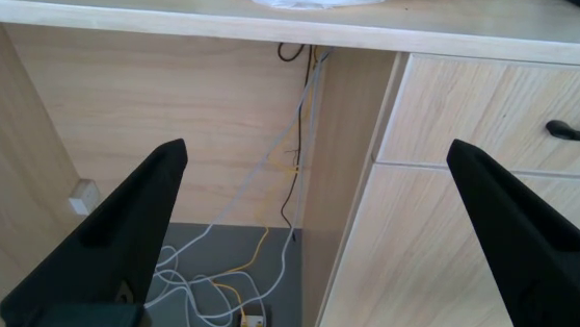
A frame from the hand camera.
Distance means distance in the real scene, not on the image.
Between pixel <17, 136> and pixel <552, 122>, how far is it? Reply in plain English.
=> The vector from pixel <552, 122> to pixel <17, 136> has a length of 104.7 centimeters.
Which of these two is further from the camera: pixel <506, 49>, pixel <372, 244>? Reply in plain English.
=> Depth comparison of pixel <506, 49> and pixel <372, 244>: the farther is pixel <372, 244>.
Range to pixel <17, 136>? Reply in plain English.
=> The distance from the camera to pixel <17, 136> is 83.6 centimeters.
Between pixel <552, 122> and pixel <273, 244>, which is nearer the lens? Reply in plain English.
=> Of pixel <273, 244> and pixel <552, 122>, the one in front from the camera's view is pixel <552, 122>.
